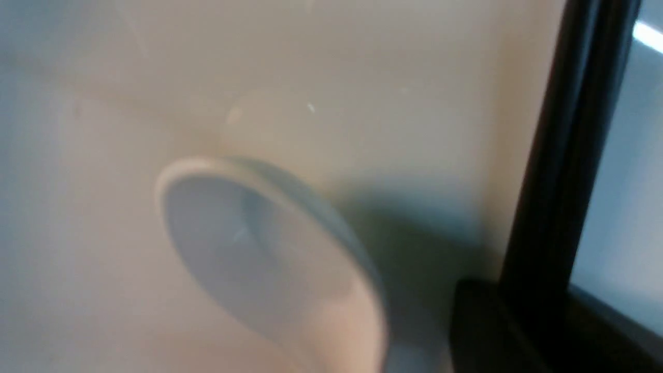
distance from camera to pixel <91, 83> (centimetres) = 9.6
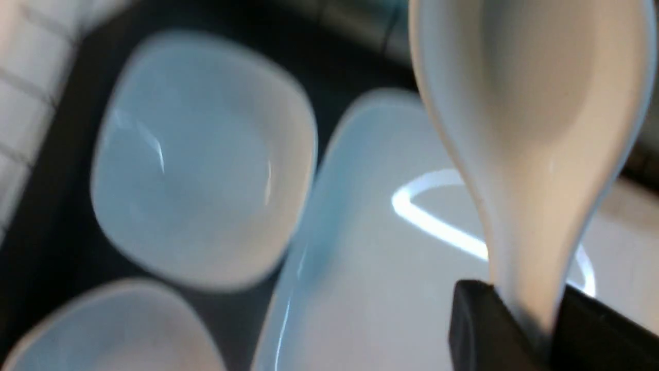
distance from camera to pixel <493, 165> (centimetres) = 11.6
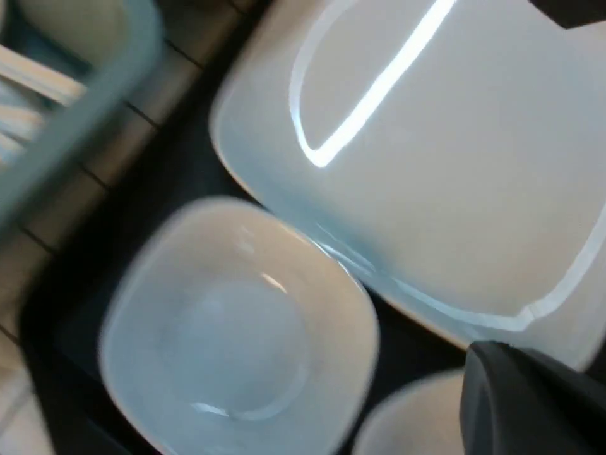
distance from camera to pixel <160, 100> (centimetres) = 35.5
